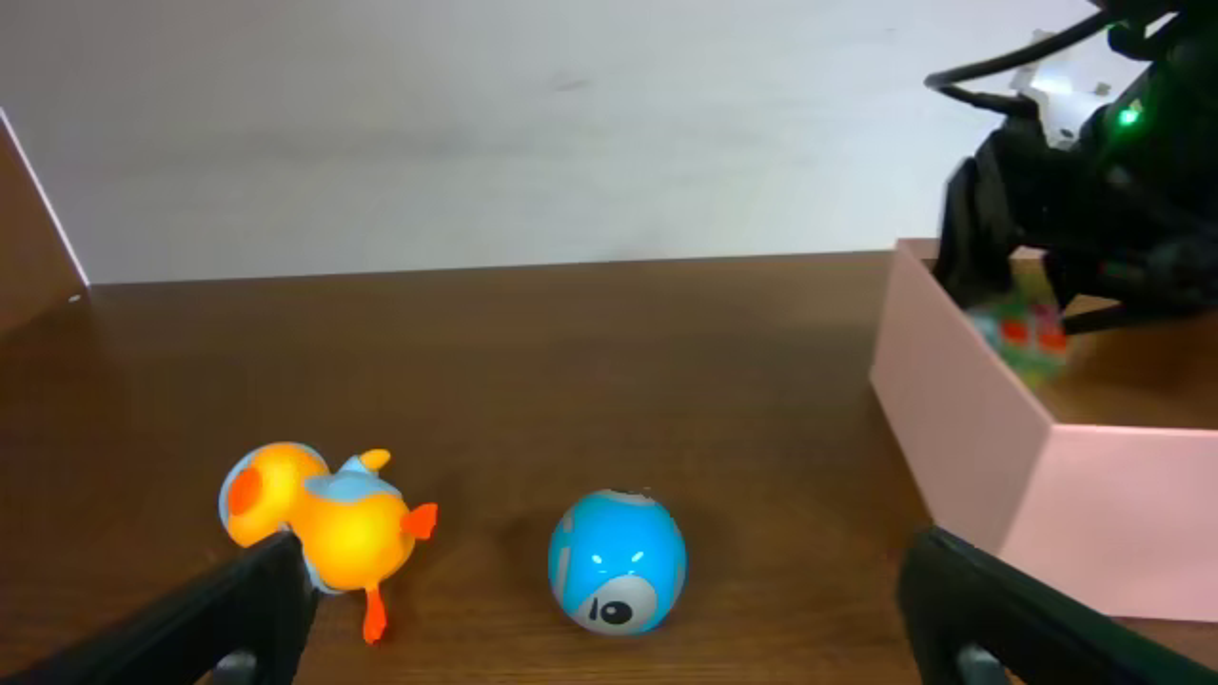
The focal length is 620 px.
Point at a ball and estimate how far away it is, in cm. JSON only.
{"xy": [615, 541], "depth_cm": 24.4}
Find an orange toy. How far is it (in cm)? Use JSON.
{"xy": [345, 512], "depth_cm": 27.2}
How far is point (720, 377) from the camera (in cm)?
43.8
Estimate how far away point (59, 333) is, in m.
0.54
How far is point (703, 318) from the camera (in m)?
0.51
